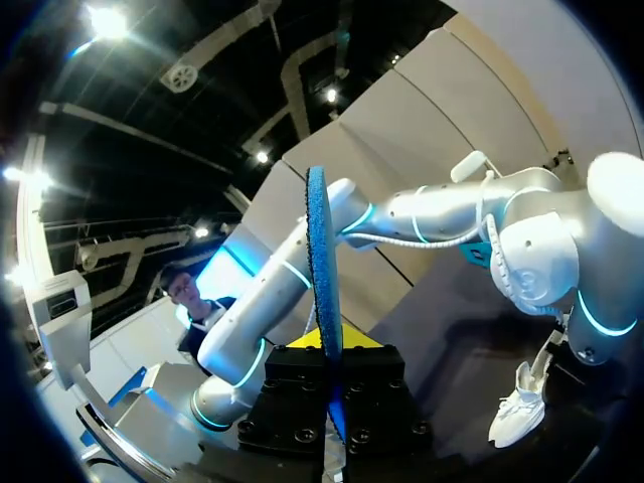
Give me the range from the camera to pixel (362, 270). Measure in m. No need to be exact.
1.83 m

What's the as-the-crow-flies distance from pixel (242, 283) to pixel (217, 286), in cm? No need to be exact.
25 cm

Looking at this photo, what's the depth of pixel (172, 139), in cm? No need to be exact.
294 cm

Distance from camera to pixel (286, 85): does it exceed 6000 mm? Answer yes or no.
no

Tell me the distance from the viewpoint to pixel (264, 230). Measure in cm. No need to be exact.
193 cm

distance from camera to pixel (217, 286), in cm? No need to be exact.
177 cm

